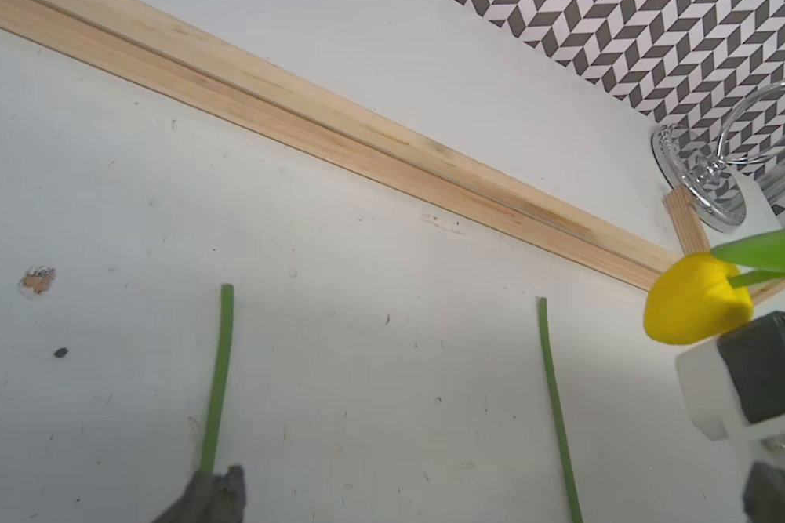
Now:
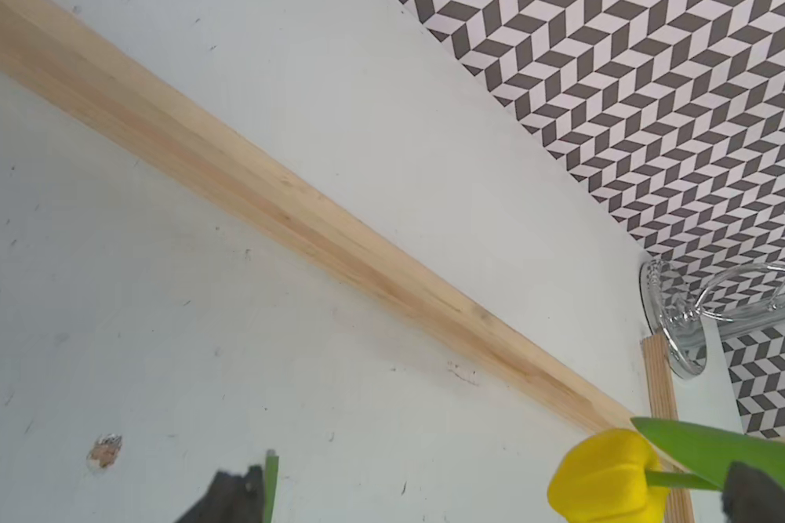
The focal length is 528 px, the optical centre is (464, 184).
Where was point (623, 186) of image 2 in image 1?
[610, 58]
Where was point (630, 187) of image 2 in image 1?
[618, 58]
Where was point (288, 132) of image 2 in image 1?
[213, 32]
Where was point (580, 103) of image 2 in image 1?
out of view
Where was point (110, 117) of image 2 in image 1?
out of view
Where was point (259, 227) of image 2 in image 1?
[182, 99]
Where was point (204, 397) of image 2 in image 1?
[142, 241]
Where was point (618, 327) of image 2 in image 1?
[633, 188]
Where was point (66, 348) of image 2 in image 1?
out of view
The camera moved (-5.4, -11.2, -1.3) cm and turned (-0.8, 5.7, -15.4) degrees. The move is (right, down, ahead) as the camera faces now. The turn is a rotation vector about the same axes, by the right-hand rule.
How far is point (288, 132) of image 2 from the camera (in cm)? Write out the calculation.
Same point in image 1: (213, 32)
Lens distortion: small, but non-square pixels can throw off triangulation
Depth ≈ 34.0 cm
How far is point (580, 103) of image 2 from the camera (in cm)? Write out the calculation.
Same point in image 1: out of view, so can't triangulate
Depth ≈ 57.0 cm
